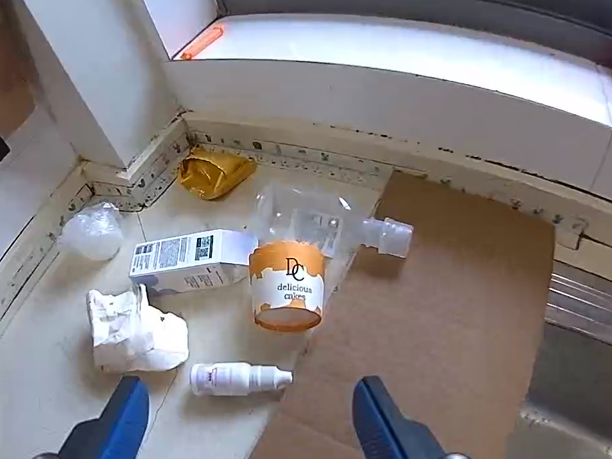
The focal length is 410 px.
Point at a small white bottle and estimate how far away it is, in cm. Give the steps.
Pixel: (239, 379)
Opposite edges: (189, 379), (292, 379)
Span in pixels = 292 − 189 = 103 px
True span ≈ 7.5 cm
Depth = focal length × true span ÷ span in pixels = 410 × 7.5 ÷ 103 = 29.9 cm
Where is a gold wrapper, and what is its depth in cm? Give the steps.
Pixel: (214, 174)
Opposite edges: (177, 169), (244, 180)
Span in pixels = √((244 − 177)² + (180 − 169)²) = 68 px
True span ≈ 7.1 cm
Depth = focal length × true span ÷ span in pixels = 410 × 7.1 ÷ 68 = 42.8 cm
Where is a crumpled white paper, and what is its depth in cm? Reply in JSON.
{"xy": [135, 331], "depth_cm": 30.9}
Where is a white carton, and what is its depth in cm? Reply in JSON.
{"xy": [192, 259], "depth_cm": 33.6}
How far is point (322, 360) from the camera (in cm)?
28.9
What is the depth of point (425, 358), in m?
0.269
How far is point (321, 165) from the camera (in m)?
0.405
